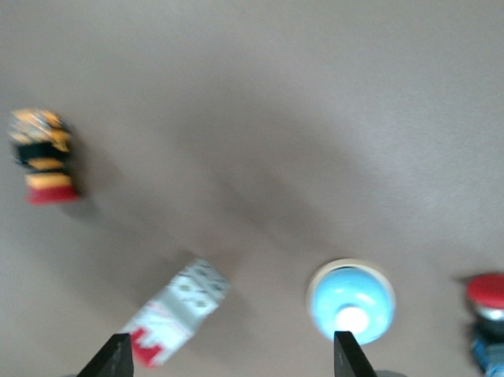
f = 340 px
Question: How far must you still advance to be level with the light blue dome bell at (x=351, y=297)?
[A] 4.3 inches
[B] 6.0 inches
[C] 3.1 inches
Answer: [C] 3.1 inches

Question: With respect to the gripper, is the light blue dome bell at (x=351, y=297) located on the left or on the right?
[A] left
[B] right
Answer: [B] right

